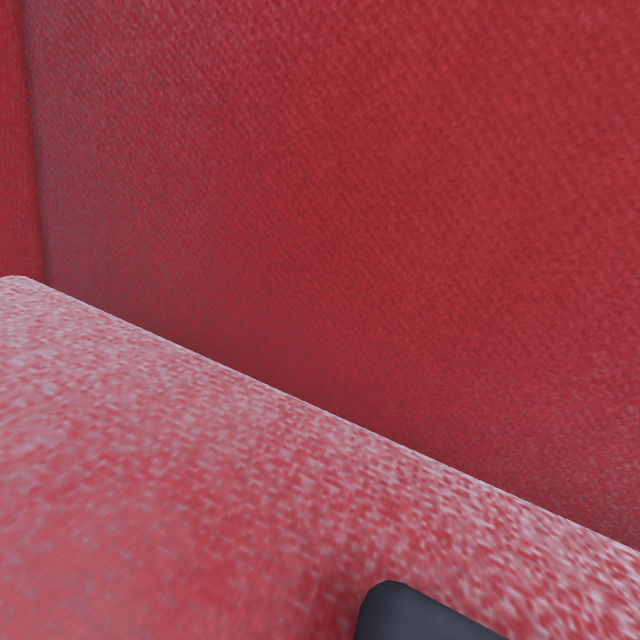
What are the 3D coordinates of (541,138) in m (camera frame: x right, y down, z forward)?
(0.481, -0.394, 0.760)

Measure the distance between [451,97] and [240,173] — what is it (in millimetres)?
579

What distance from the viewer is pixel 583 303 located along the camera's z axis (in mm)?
838

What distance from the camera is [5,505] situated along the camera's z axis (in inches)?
4.72

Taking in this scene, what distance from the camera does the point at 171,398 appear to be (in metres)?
0.18

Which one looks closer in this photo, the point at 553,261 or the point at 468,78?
the point at 468,78

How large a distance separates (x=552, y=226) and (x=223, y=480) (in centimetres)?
92.0

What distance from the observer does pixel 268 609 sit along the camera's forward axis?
11.2 cm

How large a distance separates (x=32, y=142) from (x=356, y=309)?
128.1cm

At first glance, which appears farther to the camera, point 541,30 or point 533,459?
point 533,459

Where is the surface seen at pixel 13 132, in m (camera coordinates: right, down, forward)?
(-1.024, -0.626, 1.170)

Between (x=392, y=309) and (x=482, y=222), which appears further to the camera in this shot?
(x=392, y=309)

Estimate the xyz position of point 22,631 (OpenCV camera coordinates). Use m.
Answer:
(-0.080, 0.084, 0.094)

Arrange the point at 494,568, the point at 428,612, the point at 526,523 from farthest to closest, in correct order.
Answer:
the point at 526,523, the point at 494,568, the point at 428,612

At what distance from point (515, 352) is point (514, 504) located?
86.0 cm

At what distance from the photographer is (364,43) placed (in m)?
0.81

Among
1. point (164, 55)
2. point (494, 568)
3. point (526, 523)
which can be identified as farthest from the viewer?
point (164, 55)

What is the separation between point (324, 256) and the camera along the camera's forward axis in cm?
101.6

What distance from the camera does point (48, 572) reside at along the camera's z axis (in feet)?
0.35

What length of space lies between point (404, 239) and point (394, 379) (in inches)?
16.61

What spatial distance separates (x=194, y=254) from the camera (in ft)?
3.83

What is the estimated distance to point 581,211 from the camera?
2.559ft

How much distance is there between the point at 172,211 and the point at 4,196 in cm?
62.2
